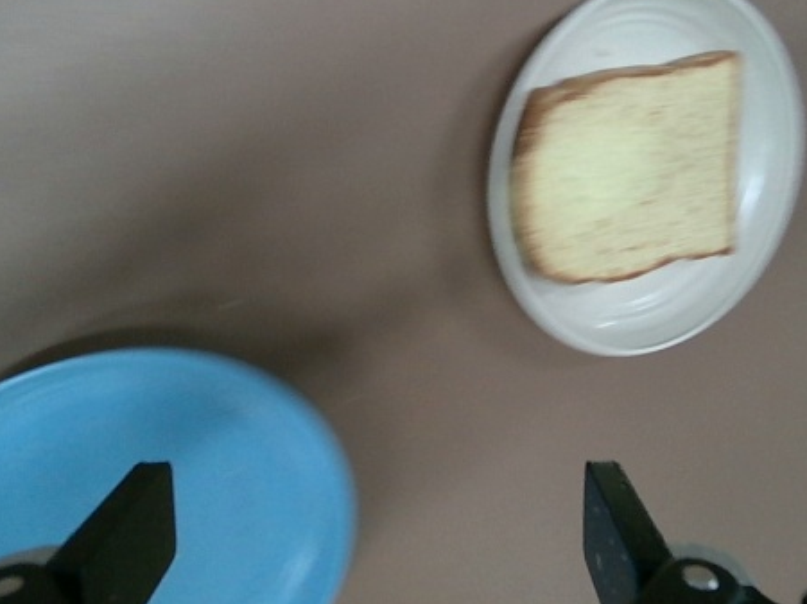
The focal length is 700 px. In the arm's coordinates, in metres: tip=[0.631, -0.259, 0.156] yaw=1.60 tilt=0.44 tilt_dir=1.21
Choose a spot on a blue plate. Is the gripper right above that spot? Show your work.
Blue plate: at (11, 466)
Going straight down, the gripper lands at: (252, 267)
Gap right in the image ≈ -0.106 m
Gap up in the image ≈ -0.069 m
Image right, in the arm's axes = (cos(yaw), sin(yaw)) = (cos(1.60), sin(1.60)) = (-0.029, 1.000)
Image up, in the arm's axes = (-sin(yaw), cos(yaw)) = (-1.000, -0.029)
Move = gap right · image right + gap up · image up = -0.106 · (-0.029, 1.000) + (-0.069) · (-1.000, -0.029) = (0.072, -0.104) m
Target = tip + move = (0.631, -0.259) + (0.072, -0.104) = (0.703, -0.363) m
Distance to move = √(0.072² + (-0.104)²) = 0.126 m
Lined up (within 0.02 m)? 0.126 ≥ 0.02, so no
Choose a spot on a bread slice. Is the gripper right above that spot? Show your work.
Bread slice: at (624, 151)
Going straight down, the gripper lands at: (252, 267)
Gap right in the image ≈ 0.195 m
Gap up in the image ≈ 0.039 m
Image right, in the arm's axes = (cos(yaw), sin(yaw)) = (cos(1.60), sin(1.60)) = (-0.029, 1.000)
Image up, in the arm's axes = (-sin(yaw), cos(yaw)) = (-1.000, -0.029)
Move = gap right · image right + gap up · image up = 0.195 · (-0.029, 1.000) + 0.039 · (-1.000, -0.029) = (-0.045, 0.194) m
Target = tip + move = (0.631, -0.259) + (-0.045, 0.194) = (0.586, -0.065) m
Distance to move = √((-0.045)² + 0.194²) = 0.199 m
Lined up (within 0.02 m)? 0.199 ≥ 0.02, so no
